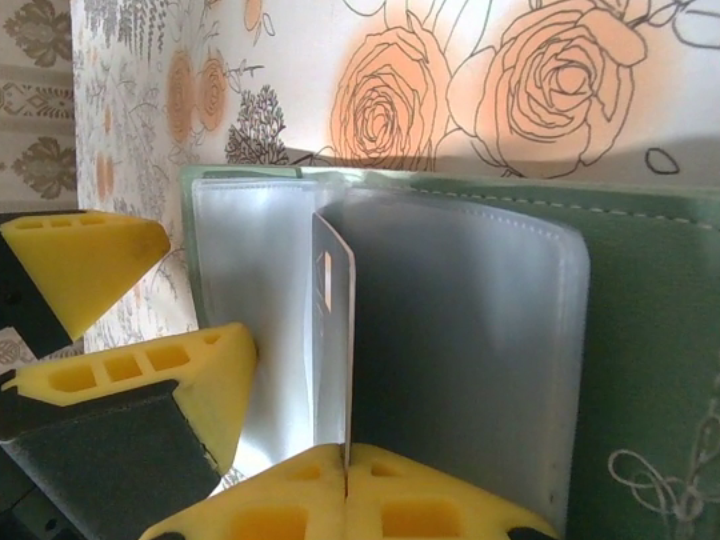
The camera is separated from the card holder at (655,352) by 6.7 cm.
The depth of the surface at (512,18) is 8.3 cm.
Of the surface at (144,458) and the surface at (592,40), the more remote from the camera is the surface at (144,458).
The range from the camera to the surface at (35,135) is 55.2 cm.
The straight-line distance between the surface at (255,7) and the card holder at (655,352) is 14.6 cm.
